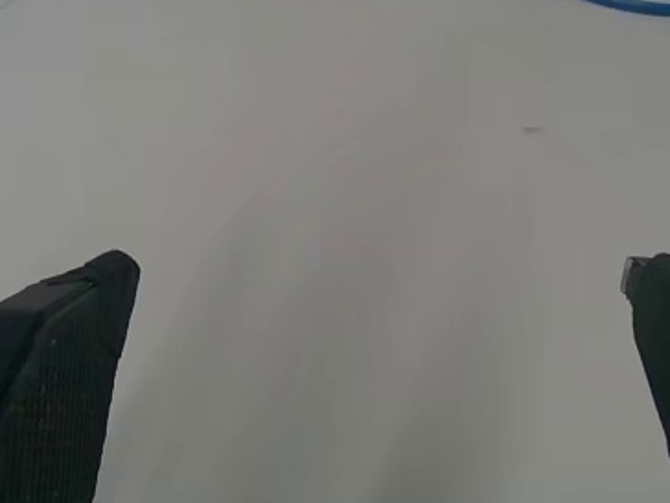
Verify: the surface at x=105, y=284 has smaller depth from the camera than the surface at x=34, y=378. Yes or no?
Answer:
no
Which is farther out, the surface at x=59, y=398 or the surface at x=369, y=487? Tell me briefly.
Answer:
The farther one is the surface at x=369, y=487.
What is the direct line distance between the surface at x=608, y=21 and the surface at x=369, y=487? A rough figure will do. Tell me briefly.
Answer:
Best guess: 23 cm.
